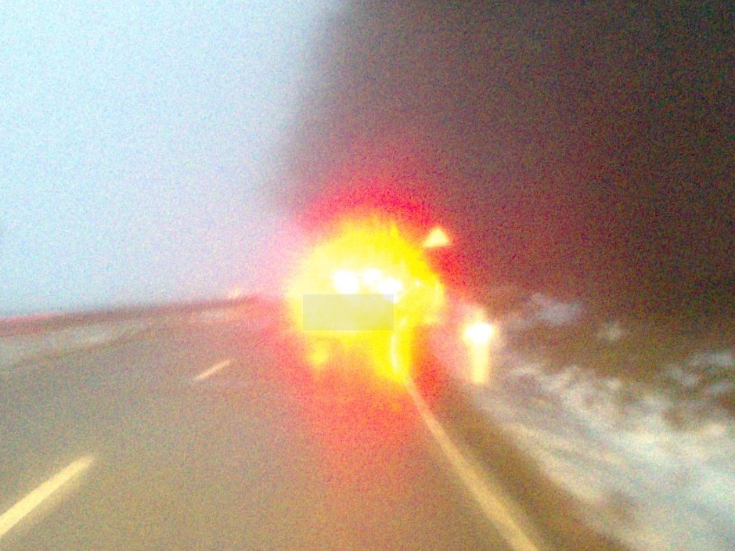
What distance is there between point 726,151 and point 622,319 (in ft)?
27.0

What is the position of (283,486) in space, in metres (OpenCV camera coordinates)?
(-0.60, 1.43, 9.00)

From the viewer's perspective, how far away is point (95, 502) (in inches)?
325

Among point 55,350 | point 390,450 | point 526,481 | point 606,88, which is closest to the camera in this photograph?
point 526,481

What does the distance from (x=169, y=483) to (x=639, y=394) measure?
27.1ft

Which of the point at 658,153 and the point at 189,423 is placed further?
the point at 658,153

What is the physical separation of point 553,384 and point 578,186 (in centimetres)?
310

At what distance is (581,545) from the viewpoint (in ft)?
23.9

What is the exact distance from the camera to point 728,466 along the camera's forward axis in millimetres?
10891

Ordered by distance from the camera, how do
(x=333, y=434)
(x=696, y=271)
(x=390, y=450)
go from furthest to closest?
(x=696, y=271)
(x=333, y=434)
(x=390, y=450)

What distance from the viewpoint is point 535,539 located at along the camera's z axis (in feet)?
24.8

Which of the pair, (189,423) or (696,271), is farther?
(696,271)

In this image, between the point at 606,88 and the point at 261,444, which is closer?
the point at 261,444

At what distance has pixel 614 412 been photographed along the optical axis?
1526 centimetres

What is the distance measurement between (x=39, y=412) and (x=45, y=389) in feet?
8.25

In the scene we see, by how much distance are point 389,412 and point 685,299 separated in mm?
7848

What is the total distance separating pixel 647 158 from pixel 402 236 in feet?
76.5

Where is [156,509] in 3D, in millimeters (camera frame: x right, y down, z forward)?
(-1353, 1433, 8024)

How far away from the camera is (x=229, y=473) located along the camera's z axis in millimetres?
9681

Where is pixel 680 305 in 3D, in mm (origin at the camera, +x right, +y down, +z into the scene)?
(4735, 432, 19630)

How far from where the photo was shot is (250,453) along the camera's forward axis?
1050 cm

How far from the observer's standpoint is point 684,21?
17867 millimetres

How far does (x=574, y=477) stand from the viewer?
9393 millimetres
